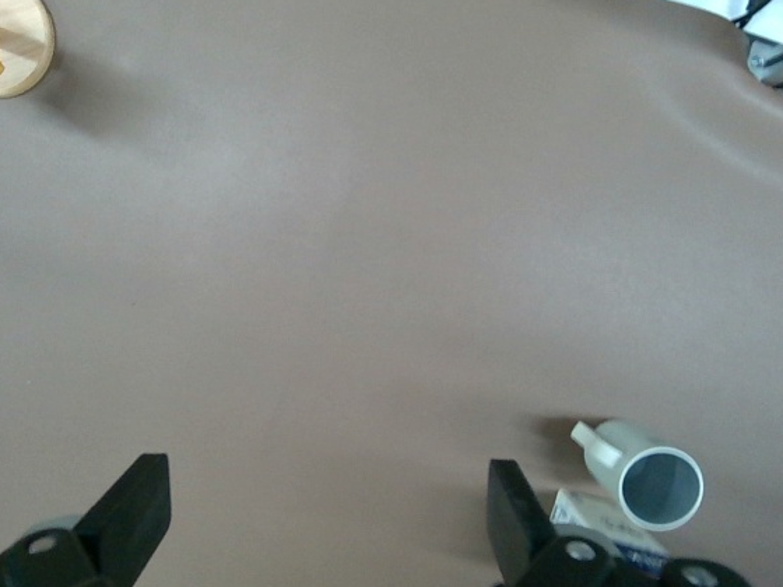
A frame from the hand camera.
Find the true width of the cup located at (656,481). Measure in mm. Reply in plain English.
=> For the cup located at (656,481), the width is 73 mm.
